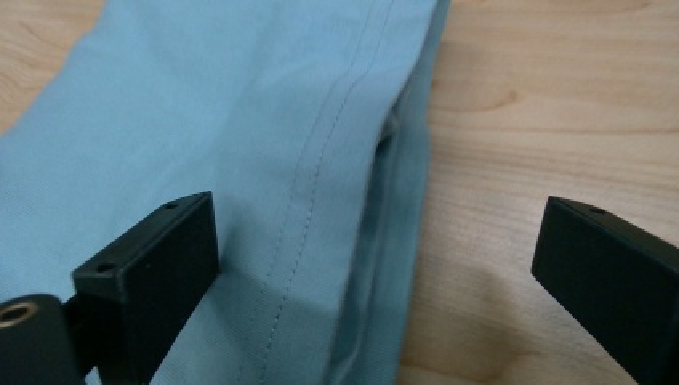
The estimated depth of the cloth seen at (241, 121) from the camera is 4.8 inches.
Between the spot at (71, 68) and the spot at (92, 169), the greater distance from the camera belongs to the spot at (71, 68).
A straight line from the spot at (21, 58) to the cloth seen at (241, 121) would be 7.8 inches long.
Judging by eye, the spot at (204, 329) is 3.2 inches from the camera.
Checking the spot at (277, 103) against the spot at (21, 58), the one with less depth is the spot at (277, 103).
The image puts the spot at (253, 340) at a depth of 3.0 inches.
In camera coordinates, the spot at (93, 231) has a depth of 4.1 inches.
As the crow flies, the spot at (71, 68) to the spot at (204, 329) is 5.8 inches.
